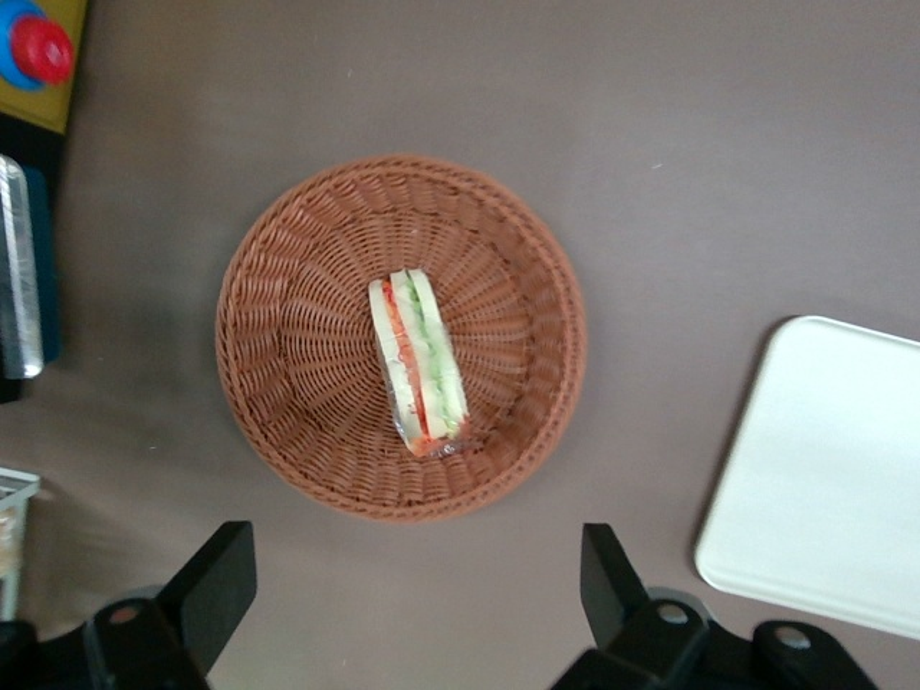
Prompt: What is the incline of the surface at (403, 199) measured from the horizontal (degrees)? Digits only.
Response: 61

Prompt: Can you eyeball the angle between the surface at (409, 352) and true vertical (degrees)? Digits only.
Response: 54

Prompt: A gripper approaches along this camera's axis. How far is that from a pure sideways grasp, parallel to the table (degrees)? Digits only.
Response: 81

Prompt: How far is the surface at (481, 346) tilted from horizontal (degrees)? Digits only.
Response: 4

